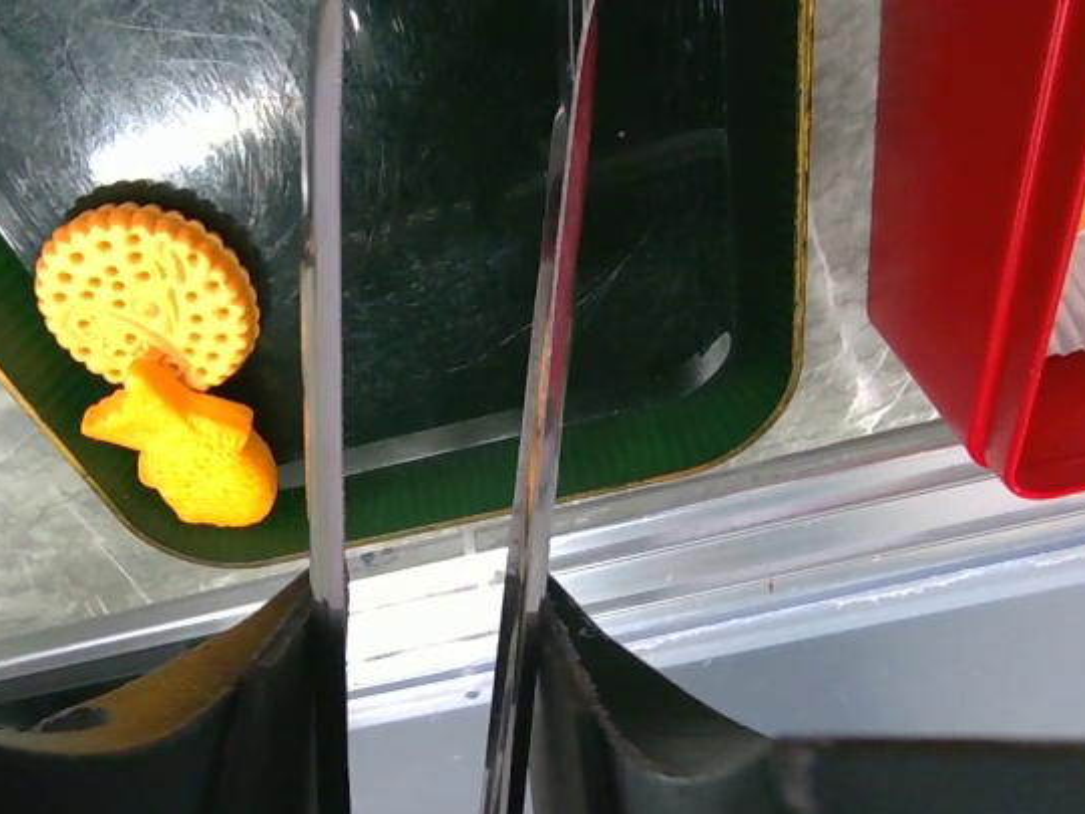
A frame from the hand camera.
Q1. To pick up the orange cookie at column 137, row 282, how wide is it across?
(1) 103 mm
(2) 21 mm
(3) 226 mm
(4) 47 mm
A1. (4)

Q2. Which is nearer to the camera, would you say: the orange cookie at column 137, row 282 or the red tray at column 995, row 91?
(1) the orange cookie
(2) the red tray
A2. (2)

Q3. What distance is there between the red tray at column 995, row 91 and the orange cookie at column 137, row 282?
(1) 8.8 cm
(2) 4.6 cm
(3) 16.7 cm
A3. (3)

